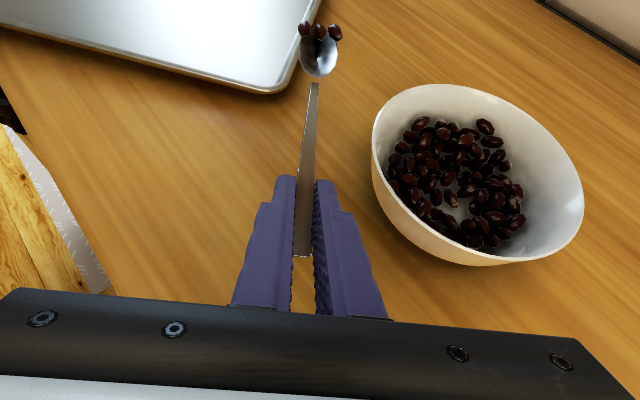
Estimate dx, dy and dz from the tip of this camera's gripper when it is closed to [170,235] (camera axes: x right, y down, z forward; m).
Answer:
(-0.093, 0.027, 0.030)

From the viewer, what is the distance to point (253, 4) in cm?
39.6

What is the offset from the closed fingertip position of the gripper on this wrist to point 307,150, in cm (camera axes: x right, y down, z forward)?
(0.2, -2.9, 0.9)

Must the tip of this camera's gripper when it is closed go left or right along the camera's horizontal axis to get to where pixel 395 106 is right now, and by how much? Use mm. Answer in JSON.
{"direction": "right", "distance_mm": 67}

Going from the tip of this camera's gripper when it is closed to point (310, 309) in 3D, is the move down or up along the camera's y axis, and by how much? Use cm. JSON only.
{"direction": "down", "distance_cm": 7.4}

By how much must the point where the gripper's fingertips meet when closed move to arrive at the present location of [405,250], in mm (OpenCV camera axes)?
(74, 40, 52)

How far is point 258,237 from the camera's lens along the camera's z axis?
0.13m

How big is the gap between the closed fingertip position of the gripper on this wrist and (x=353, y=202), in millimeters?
77

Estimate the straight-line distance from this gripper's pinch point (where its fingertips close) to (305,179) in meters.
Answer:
0.01

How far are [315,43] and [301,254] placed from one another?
0.17 meters

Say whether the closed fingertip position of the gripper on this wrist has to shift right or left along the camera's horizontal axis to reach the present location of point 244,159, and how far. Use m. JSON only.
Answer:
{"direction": "left", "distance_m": 0.052}

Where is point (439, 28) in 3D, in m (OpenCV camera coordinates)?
(0.150, -0.215, 0.433)

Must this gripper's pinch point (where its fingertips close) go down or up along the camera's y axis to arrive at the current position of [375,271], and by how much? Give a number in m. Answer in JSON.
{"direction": "down", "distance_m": 0.054}

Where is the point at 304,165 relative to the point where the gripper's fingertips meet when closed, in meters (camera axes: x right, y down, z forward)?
(0.000, -0.018, 0.003)

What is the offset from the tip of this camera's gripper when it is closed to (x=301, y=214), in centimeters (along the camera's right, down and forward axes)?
(-0.1, 1.1, -1.4)

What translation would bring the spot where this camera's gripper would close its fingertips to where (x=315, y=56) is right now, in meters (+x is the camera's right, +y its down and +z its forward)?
(0.006, -0.107, 0.056)

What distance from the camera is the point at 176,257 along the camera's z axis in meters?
0.23

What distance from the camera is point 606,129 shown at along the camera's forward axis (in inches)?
14.79
